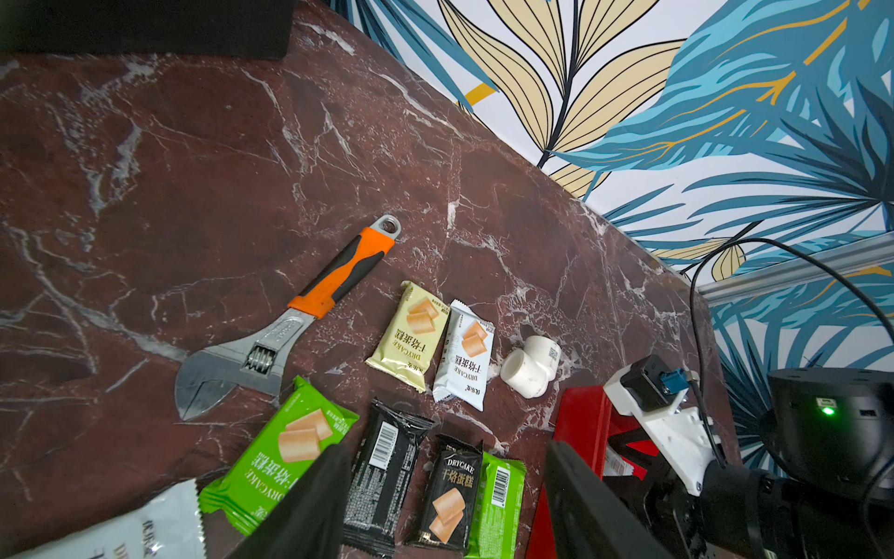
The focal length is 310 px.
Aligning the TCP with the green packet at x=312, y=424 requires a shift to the left.
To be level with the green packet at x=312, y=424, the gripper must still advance 8 centimetres.
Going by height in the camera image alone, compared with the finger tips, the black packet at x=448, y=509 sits lower.
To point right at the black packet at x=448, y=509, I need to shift 0 centimetres to the right and 16 centimetres down.
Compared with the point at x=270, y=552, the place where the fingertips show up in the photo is higher.
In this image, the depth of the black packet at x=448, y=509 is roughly 24 centimetres.
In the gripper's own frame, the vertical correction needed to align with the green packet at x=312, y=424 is 9 centimetres down.
